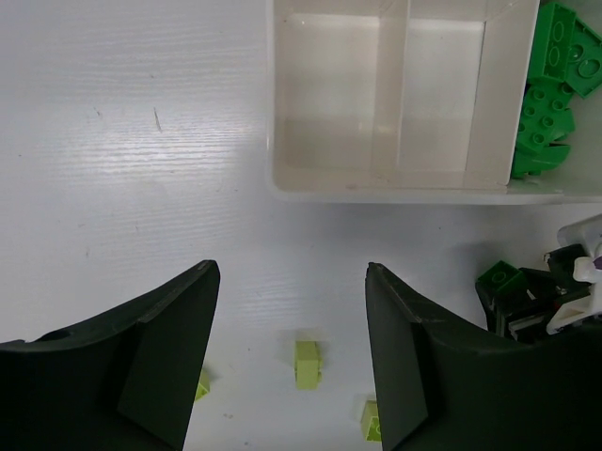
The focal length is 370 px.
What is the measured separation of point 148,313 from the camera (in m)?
0.09

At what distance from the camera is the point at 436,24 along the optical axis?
0.29 meters

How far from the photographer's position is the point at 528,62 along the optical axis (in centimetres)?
24.8

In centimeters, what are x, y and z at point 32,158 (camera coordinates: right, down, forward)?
(-21.8, -5.8, 29.7)

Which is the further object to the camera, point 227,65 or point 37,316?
point 37,316

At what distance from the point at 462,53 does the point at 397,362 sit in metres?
0.30

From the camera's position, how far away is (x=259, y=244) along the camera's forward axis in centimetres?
33.3

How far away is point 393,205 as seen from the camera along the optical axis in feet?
1.10

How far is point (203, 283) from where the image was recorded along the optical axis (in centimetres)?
12.9

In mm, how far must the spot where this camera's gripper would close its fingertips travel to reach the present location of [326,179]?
154

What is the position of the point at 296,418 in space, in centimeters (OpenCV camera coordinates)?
(-0.4, 19.9, 38.6)

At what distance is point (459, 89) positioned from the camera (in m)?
0.31

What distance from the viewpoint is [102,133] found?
0.30 meters

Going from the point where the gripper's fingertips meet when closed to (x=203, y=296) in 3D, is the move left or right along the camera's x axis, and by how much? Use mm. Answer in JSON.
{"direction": "left", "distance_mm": 28}

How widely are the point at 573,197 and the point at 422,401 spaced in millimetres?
245

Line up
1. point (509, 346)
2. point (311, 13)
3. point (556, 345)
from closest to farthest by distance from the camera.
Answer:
point (556, 345) → point (509, 346) → point (311, 13)

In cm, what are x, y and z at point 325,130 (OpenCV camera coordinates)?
(2.1, -8.3, 31.0)

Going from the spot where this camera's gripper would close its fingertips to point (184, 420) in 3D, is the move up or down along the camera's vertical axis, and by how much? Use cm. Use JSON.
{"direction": "down", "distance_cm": 4.2}

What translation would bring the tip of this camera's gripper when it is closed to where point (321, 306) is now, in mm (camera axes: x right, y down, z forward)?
(25, 58, 205)

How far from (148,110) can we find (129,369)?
0.27 m

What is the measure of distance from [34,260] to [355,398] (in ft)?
1.09

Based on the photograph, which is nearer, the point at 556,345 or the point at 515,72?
the point at 556,345

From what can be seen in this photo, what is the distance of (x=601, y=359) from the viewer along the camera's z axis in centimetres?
3.3

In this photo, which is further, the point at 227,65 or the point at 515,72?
the point at 227,65

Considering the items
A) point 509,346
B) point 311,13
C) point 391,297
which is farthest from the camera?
point 311,13

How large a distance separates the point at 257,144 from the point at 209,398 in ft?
0.84

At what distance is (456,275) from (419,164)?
11.8cm
